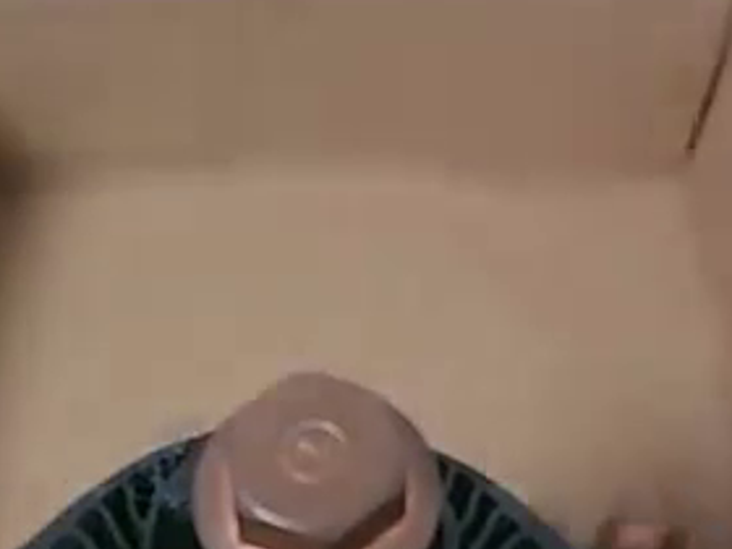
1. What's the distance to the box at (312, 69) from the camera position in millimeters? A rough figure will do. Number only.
275
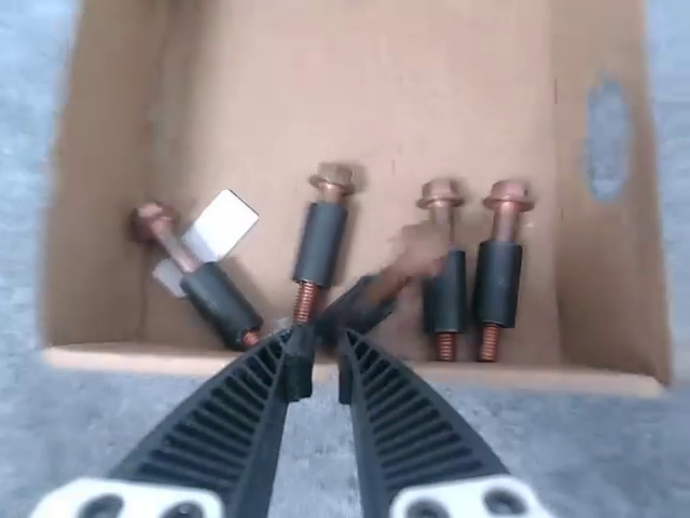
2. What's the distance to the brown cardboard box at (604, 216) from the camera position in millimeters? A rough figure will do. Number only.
180
